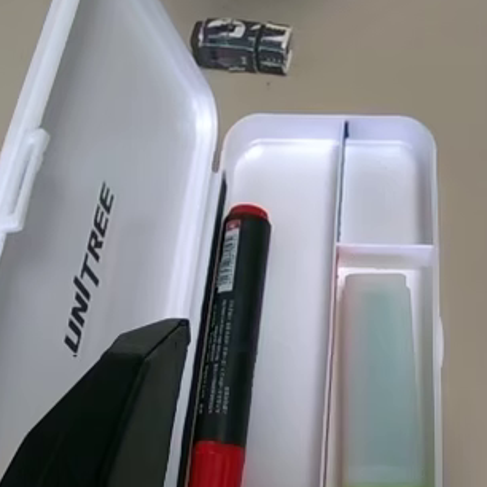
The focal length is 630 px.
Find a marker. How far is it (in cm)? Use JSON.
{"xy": [225, 377], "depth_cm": 21.7}
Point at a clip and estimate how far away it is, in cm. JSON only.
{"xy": [241, 43], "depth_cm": 28.5}
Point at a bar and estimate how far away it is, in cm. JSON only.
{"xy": [382, 424], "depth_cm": 21.7}
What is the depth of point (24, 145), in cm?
15.1
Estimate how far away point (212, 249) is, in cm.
24.2
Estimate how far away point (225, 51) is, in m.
0.287
